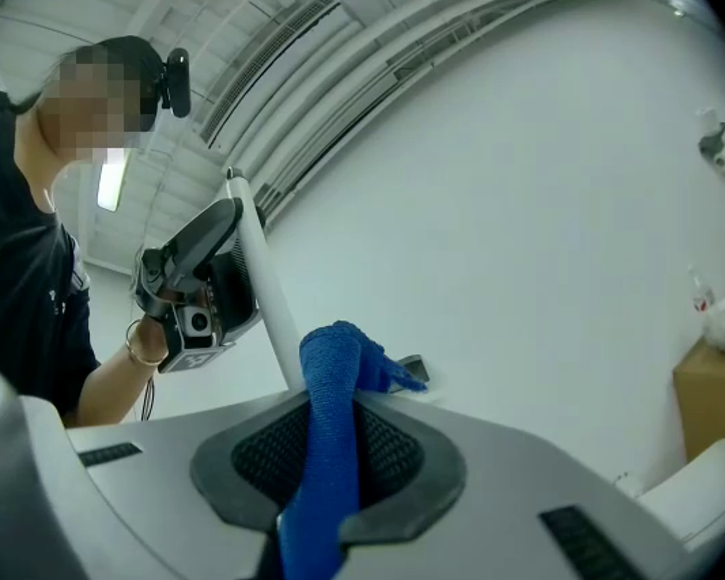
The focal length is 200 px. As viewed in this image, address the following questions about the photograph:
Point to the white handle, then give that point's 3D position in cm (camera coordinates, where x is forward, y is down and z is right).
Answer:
(261, 290), at (13.7, 0.0, -7.2)

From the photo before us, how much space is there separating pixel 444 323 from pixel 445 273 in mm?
188

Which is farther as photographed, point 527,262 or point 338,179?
point 338,179

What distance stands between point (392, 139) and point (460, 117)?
42.2 cm

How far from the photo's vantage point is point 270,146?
3.891ft

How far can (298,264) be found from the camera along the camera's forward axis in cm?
131.0

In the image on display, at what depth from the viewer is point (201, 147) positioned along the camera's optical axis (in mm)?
1139

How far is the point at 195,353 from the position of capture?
15.9 cm

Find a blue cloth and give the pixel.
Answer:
[324,466]

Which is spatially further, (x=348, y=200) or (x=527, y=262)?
(x=348, y=200)

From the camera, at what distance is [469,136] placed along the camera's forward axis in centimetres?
82.3

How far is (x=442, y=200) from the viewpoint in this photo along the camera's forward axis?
0.837 metres

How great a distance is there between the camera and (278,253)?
1.501 metres

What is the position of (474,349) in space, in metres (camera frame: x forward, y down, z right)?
(0.630, 0.195, 0.370)

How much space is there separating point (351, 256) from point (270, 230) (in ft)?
3.511

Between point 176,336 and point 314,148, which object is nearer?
point 176,336

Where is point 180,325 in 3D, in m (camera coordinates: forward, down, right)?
(0.149, 0.034, -0.171)

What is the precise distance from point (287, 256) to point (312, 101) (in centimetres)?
110.0

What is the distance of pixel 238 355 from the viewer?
1505 mm
